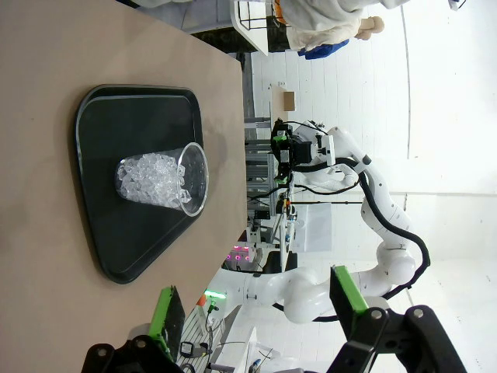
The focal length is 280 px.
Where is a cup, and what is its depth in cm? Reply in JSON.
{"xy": [169, 179], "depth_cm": 31.9}
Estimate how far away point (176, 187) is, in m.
0.342
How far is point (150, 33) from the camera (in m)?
0.369
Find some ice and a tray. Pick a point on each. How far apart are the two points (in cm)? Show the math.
Ice: at (149, 178), depth ≈ 32.0 cm
Tray: at (123, 120), depth ≈ 34.7 cm
Offset across the image ≈ 10.1 cm
Depth offset = 34.7 − 32.0 = 2.7 cm
Straight-line distance = √(offset across the image² + depth offset²) = √(10.1² + 2.7²) = 10.5 cm
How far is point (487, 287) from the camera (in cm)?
264.5
